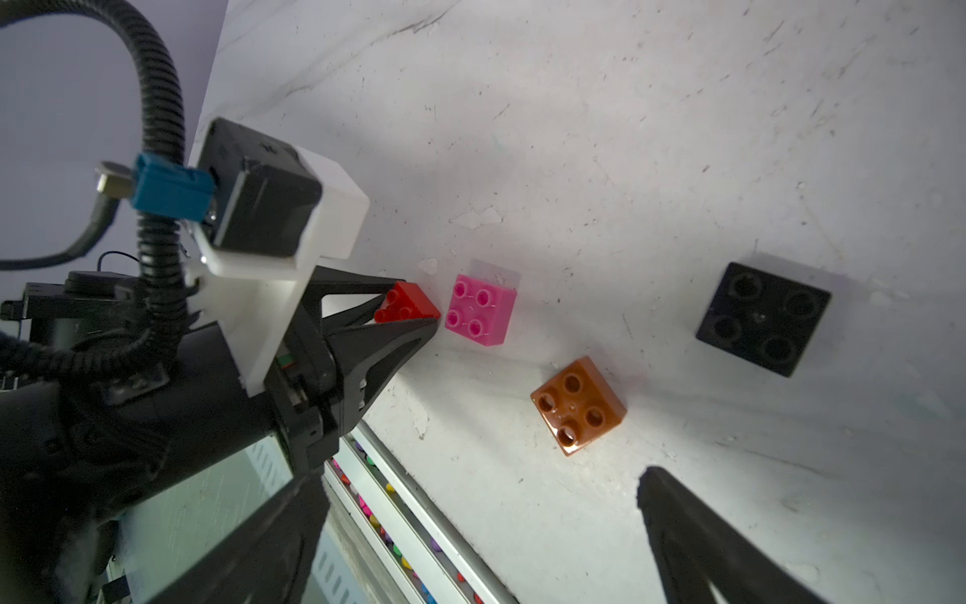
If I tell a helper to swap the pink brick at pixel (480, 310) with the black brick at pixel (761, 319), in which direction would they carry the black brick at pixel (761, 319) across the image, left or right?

left

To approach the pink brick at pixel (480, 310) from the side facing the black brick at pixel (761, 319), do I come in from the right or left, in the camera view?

right

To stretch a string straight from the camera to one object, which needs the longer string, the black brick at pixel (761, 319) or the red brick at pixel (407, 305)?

the red brick

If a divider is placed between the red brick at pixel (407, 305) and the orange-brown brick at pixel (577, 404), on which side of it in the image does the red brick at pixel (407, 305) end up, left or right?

left

